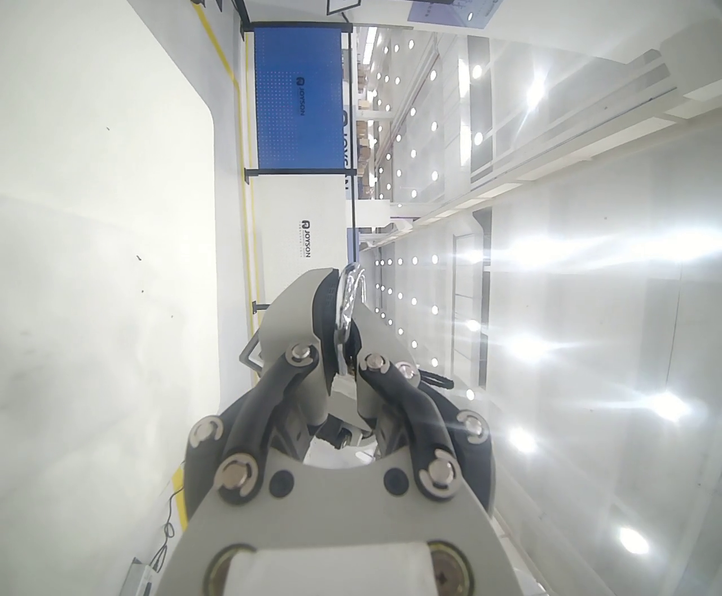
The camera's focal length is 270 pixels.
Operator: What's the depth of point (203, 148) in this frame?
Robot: about 1.5 ft
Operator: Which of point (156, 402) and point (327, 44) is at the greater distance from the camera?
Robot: point (327, 44)
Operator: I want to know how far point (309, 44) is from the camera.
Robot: about 8.9 ft
